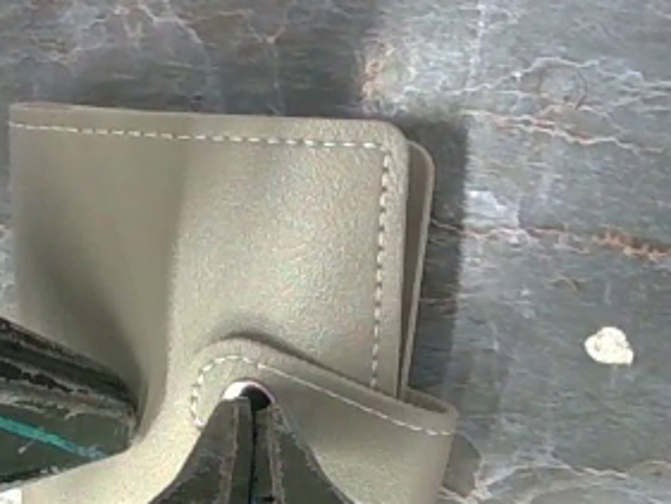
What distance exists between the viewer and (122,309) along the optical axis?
160 mm

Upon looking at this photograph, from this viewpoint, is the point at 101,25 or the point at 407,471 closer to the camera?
the point at 407,471

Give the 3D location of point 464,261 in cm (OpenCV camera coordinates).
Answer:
(2.1, 0.2, 15.7)

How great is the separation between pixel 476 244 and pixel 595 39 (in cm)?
3.6

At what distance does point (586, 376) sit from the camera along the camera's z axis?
15.3 centimetres

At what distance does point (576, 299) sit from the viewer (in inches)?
5.97

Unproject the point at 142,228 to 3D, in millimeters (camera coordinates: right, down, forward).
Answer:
(-32, -4, 155)

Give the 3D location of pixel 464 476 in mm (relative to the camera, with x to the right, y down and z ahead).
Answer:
(22, 39, 163)

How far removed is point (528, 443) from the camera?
0.16 metres

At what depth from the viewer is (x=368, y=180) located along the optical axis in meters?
0.14

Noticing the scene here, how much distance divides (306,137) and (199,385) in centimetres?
4.6

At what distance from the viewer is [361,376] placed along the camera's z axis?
14.8 cm

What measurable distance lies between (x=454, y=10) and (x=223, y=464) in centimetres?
8.1

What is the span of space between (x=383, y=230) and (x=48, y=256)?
6.3 centimetres

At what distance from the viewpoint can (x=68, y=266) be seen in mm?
163

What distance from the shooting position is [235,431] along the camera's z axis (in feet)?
0.42

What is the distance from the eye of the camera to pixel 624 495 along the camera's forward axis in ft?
0.51

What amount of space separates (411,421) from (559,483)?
1.16 inches

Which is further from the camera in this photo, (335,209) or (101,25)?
(101,25)

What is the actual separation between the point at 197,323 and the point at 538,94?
6.5 cm
